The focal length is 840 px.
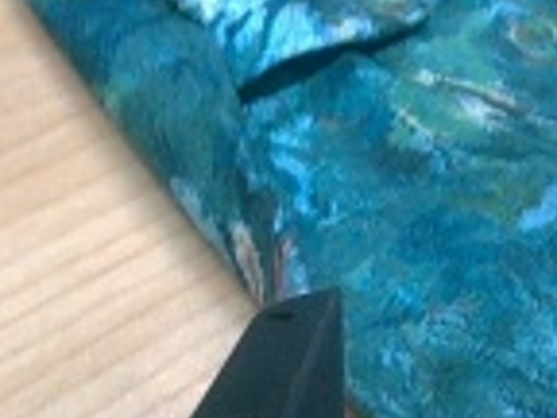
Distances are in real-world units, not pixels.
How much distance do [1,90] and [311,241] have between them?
7.2 cm

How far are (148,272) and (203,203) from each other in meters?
0.015

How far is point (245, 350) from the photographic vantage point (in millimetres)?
86

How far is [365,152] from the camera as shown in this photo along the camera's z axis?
170 millimetres

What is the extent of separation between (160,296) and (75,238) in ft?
0.065

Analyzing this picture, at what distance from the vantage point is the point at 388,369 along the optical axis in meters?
0.133

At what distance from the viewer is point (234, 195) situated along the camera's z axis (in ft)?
0.465

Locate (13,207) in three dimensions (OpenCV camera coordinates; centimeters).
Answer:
(-4.5, 0.0, 15.8)

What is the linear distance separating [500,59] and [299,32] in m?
0.050

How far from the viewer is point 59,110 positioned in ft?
0.583

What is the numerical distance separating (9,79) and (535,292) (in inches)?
4.45

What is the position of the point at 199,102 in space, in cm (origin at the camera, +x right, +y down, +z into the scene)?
(-1.3, -1.8, 15.4)

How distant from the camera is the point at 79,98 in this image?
18.1 cm

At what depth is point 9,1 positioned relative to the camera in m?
0.203

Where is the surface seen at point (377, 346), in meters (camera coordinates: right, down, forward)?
(0.016, 0.022, 0.136)

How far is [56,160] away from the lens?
167mm

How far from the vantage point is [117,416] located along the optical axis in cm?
12.8
